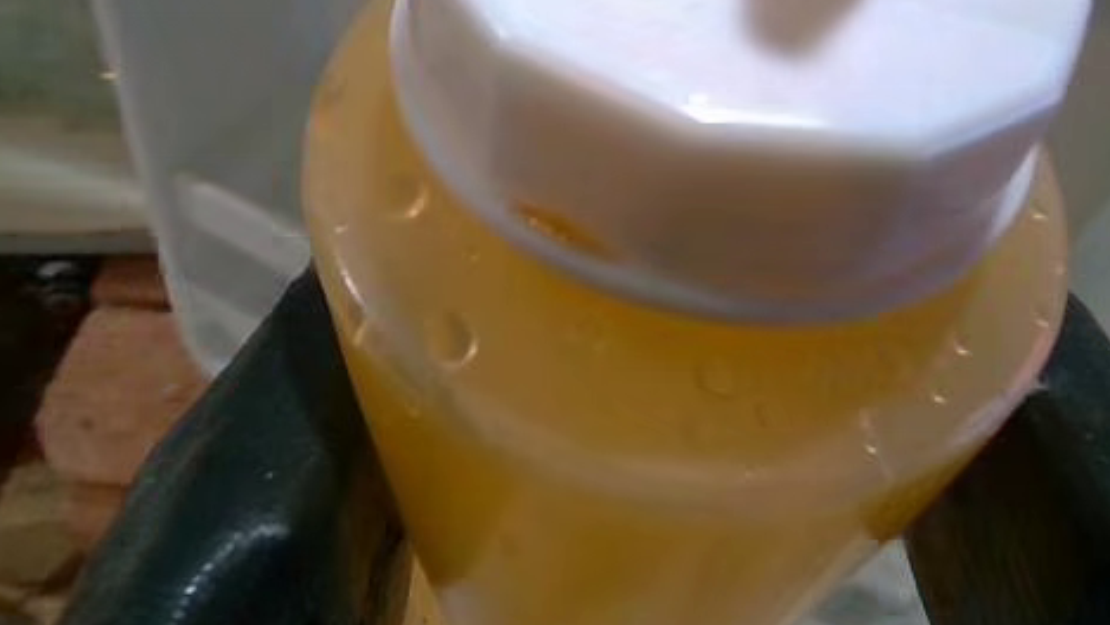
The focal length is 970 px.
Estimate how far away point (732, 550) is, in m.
0.060
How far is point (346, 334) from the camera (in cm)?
6.1
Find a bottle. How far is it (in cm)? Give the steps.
Location: (571, 240)
Endpoints: (318, 268), (1045, 125)
Size in pixels = √((1045 - 318)² + (268 - 125)²) = 741 px
Actual size ≈ 4.5 cm
Distance from the camera = focal length · actual size / size in pixels = 970 · 4.5 / 741 = 5.9 cm
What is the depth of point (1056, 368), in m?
0.066
